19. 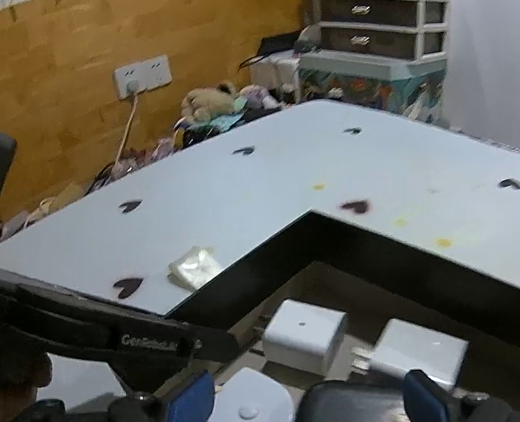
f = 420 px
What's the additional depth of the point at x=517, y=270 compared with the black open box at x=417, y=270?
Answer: approximately 0.060 meters
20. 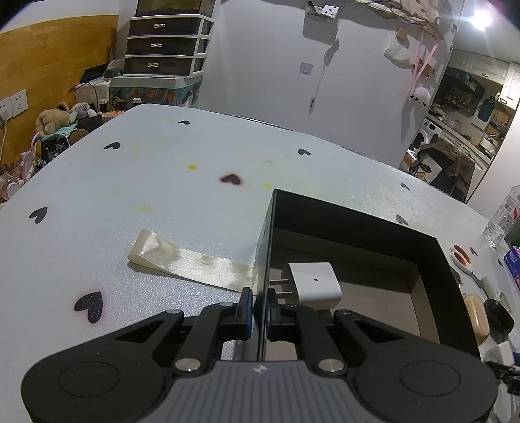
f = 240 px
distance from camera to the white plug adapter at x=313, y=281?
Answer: approximately 0.196 meters
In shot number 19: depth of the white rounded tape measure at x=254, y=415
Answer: approximately 0.216 meters
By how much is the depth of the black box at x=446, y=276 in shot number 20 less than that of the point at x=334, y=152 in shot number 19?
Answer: 0.362 meters
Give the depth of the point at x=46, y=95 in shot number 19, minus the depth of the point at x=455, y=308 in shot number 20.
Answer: 0.814 meters
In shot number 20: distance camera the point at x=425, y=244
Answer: approximately 0.231 meters
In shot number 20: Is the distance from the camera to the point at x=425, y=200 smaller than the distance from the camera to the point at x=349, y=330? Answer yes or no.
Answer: no
